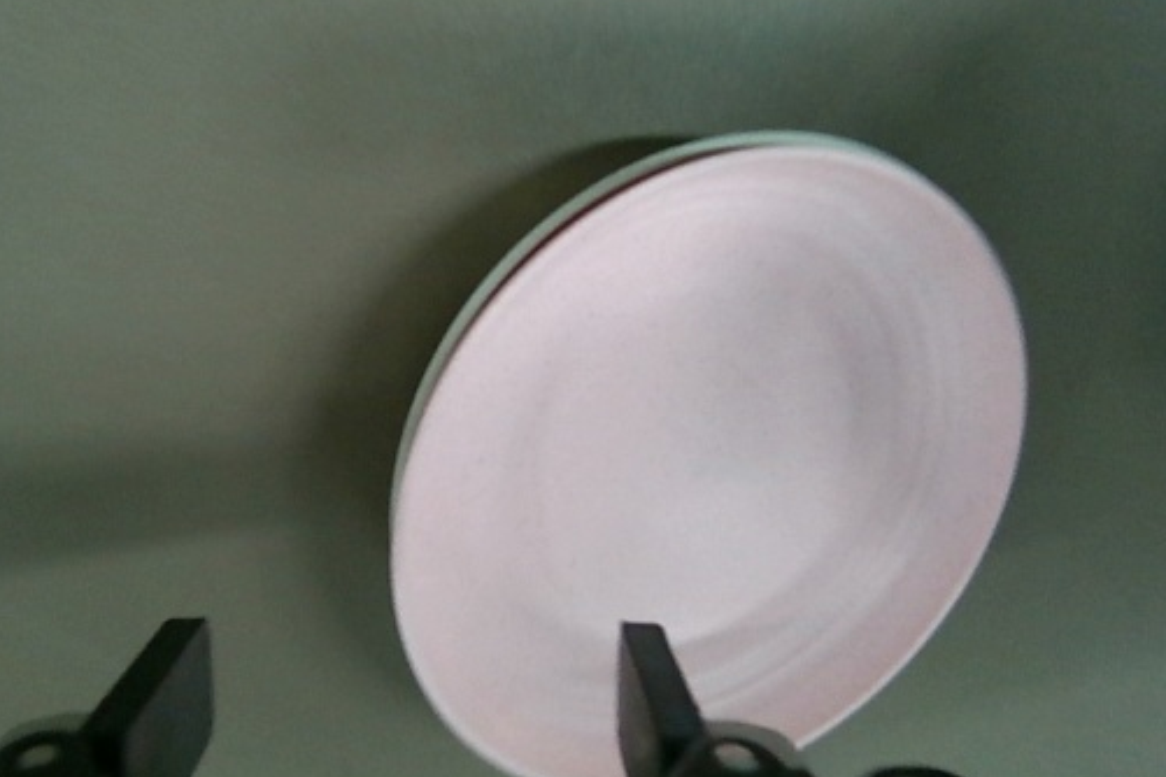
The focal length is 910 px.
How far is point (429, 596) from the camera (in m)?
0.24
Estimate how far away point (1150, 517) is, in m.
0.34
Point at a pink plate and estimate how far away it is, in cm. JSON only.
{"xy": [717, 457], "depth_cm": 26.4}
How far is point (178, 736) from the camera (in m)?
0.14
